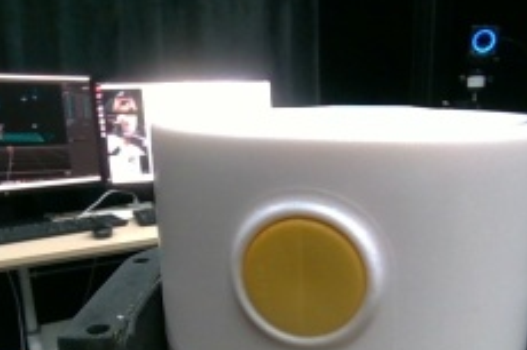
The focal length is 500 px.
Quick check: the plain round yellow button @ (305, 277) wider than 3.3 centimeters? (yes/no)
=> No
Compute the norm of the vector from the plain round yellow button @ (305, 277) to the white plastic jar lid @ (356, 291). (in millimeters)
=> I get 6 millimeters.
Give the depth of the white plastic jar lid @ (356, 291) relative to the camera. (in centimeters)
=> Roughly 5.9 centimeters from the viewpoint.
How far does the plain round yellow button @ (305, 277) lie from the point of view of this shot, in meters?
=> Roughly 0.060 meters.
